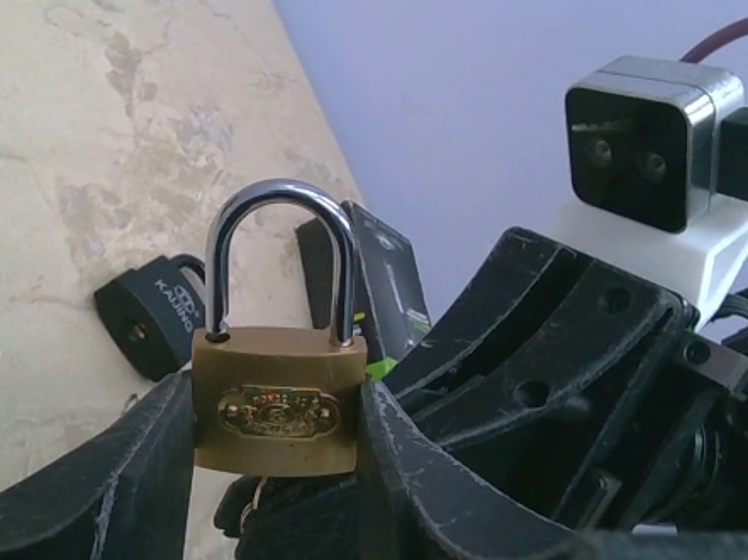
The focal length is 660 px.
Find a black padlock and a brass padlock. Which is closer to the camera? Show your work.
Black padlock: pixel (151, 309), depth ≈ 33.0 cm
Brass padlock: pixel (275, 389), depth ≈ 14.0 cm
Compare the depths: 14.0 < 33.0
Closer to the camera: brass padlock
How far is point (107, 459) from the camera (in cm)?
10.0
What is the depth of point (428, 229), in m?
0.715
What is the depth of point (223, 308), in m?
0.142
